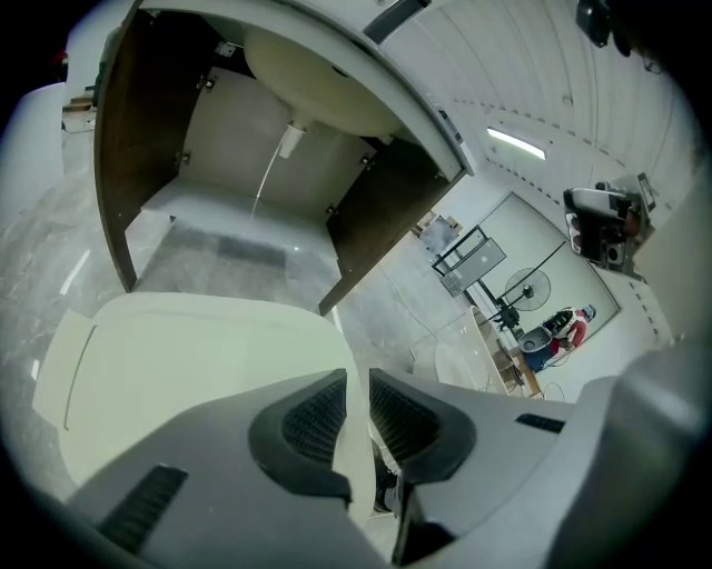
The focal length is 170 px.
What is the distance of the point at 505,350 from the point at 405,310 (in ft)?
2.368

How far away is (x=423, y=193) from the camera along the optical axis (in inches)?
17.12

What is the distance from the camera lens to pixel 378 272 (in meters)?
1.402

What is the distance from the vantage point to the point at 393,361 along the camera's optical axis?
2.696 ft

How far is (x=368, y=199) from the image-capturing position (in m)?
0.622

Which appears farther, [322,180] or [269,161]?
[322,180]

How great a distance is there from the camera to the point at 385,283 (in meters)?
1.335

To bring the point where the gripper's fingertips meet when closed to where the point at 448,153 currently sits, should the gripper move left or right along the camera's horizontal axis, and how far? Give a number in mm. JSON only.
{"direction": "right", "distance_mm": 208}

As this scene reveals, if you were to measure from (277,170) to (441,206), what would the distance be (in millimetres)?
4938

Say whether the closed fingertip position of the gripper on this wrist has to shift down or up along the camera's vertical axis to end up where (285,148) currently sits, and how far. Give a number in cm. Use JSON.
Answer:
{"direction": "up", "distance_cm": 42.3}

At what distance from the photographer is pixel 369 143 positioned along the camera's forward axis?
0.588 meters

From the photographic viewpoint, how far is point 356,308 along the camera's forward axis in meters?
0.928

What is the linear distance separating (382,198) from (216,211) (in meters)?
0.585

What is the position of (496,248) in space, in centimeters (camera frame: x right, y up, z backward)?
(206.6, 61.3, -203.4)

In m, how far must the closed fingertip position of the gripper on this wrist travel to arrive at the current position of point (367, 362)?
0.678

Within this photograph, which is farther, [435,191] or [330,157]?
[330,157]

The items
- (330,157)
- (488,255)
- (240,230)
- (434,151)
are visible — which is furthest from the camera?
(488,255)

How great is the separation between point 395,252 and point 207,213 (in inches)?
76.27

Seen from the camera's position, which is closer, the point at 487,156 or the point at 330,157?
the point at 330,157

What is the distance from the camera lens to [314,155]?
0.570m

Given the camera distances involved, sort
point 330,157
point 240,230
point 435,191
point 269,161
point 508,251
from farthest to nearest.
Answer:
point 508,251
point 330,157
point 269,161
point 240,230
point 435,191

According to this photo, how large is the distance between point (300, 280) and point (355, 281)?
1.051 ft

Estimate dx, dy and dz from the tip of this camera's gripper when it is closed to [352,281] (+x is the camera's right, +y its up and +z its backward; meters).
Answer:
(-0.027, 0.082, -0.508)

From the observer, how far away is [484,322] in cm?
78.6

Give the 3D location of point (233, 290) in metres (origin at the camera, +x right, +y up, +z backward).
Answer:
(-0.465, -0.004, -0.546)

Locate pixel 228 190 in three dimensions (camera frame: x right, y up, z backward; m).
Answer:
(-0.531, 0.410, -0.533)

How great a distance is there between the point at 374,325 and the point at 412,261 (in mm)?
1662
